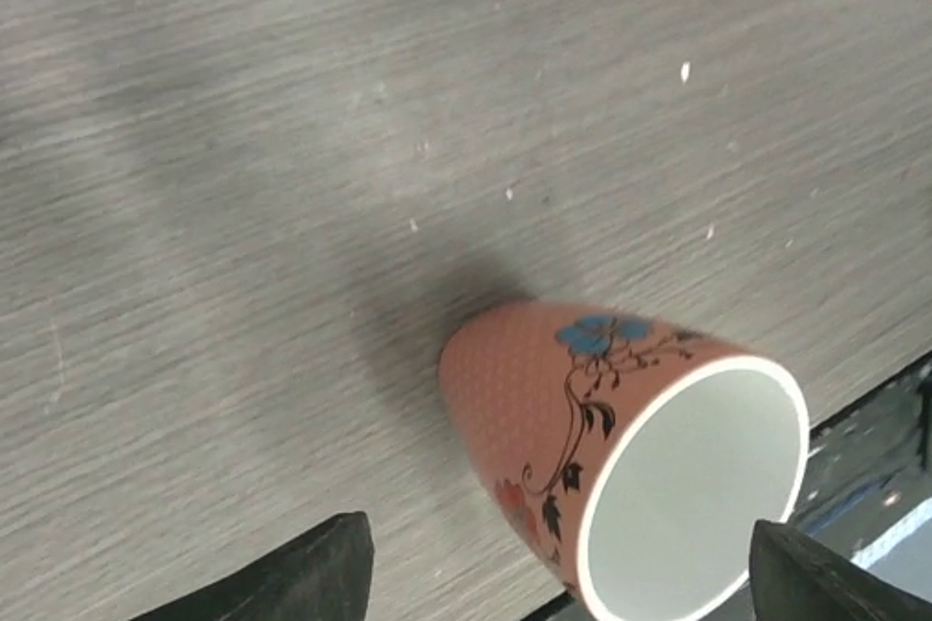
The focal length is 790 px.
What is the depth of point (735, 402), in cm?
21.7
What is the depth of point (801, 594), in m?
0.115
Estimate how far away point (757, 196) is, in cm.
32.1
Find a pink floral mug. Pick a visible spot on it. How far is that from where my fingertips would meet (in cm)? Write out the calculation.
Where the fingertips would meet: at (554, 528), depth ≈ 14.9 cm
Pink floral mug: at (632, 427), depth ≈ 18.0 cm
Ahead = object depth − fingertip depth = 18.0 − 14.9 = 3.1 cm
Right of the fingertips ≈ 1.7 cm
Down from the fingertips ≈ -1.9 cm
Straight-line distance = √(ahead² + right² + down²) = √(3.1² + 1.7² + (-1.9)²) = 4.0 cm
